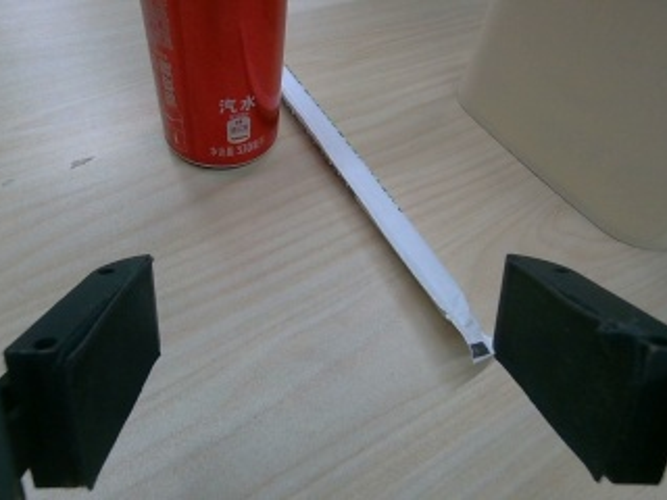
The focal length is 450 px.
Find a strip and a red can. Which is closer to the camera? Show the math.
Strip: pixel (399, 232), depth: about 19.6 cm
Red can: pixel (215, 38), depth: about 16.5 cm
Comparison: 16.5 < 19.6
Answer: red can
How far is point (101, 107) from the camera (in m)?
0.236
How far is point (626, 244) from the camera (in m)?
0.210
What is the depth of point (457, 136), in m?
0.246
